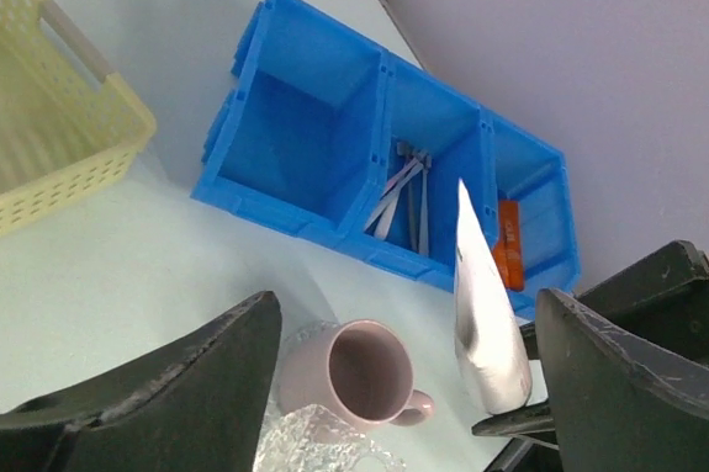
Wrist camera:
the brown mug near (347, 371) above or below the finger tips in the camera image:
below
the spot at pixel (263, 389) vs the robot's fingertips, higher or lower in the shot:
lower
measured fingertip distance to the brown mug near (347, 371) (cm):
39.6
